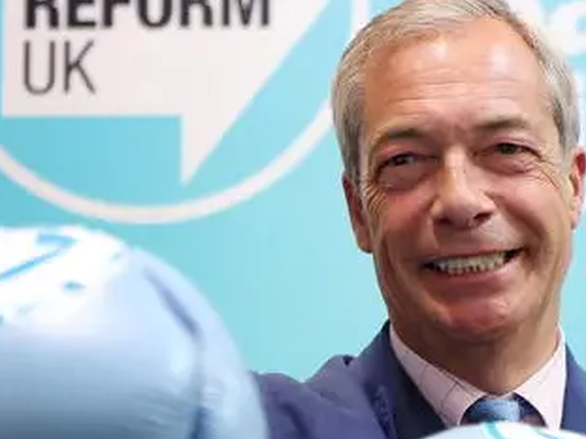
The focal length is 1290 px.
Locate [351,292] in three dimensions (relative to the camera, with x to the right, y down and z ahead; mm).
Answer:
(72, 91, 1591)

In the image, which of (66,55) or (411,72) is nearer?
(411,72)

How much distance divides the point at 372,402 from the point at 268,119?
0.54m

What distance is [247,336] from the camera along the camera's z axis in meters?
1.58

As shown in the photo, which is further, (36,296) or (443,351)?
(443,351)

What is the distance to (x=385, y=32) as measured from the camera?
1.24 metres

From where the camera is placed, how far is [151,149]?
1619 millimetres

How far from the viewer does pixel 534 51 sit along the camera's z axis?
3.98 ft

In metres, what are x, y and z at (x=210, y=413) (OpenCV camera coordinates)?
(-0.04, 0.10, 0.67)

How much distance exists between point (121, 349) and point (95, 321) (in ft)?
0.06

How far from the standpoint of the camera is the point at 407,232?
1182 millimetres

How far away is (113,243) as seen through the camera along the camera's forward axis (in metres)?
0.70

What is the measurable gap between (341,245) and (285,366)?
0.16m

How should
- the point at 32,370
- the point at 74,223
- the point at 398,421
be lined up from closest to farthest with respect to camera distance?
1. the point at 32,370
2. the point at 398,421
3. the point at 74,223

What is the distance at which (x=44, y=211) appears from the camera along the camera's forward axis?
5.31 ft

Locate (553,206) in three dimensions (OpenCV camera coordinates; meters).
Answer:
(0.24, -0.01, 1.19)

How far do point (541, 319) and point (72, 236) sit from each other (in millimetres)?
639

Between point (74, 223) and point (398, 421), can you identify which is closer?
point (398, 421)

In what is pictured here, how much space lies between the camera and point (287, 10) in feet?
5.34

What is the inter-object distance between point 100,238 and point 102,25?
3.22 ft

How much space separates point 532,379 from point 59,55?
758 millimetres

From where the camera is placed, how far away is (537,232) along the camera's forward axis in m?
1.19

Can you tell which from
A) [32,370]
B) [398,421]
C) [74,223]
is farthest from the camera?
[74,223]
